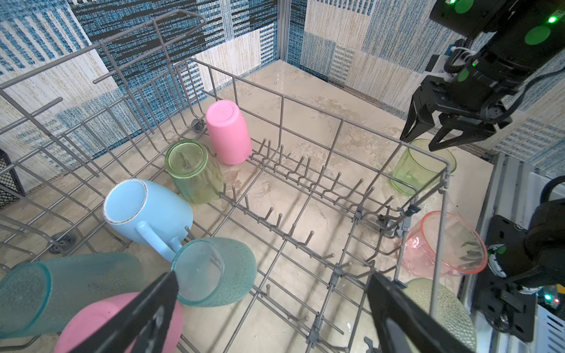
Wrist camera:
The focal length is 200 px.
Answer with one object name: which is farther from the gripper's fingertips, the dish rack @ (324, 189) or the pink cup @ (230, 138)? The dish rack.
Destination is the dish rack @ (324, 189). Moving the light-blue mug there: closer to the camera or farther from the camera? Farther.
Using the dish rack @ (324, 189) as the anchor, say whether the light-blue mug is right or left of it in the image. Left.
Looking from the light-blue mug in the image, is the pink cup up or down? Up.
